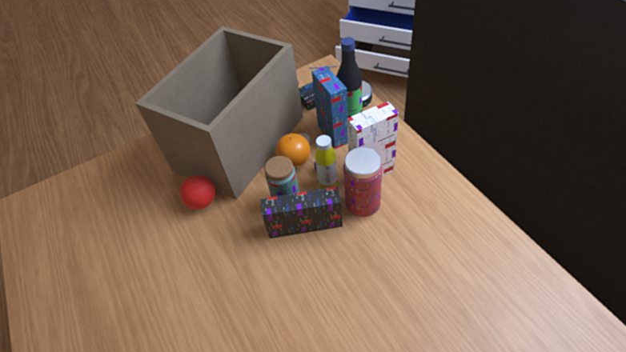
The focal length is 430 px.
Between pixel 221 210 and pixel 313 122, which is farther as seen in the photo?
pixel 313 122

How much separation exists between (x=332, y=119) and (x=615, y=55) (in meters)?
0.580

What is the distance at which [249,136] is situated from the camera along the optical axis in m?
0.943

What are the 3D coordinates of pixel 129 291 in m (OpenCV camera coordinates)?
(-0.372, 0.234, 0.864)

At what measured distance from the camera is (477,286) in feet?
2.638

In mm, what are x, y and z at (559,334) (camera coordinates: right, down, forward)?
(420, 271, 736)

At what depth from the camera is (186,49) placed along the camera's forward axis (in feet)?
8.118

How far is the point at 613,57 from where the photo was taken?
34.58 inches

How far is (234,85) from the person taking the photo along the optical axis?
3.746ft

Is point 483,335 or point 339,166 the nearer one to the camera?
point 483,335

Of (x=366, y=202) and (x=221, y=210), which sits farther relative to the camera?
(x=221, y=210)

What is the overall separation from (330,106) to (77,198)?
2.124ft

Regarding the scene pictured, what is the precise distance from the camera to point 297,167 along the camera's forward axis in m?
1.030

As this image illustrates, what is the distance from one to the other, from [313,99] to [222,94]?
0.234m

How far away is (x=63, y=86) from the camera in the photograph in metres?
2.367

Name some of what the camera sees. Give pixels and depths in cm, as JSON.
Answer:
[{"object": "jar", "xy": [363, 182], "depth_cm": 82.4}, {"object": "box", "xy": [375, 133], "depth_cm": 86.6}, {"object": "bottle", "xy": [326, 162], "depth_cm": 90.6}]

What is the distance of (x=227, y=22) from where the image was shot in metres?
2.613

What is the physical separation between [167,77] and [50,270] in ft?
1.594
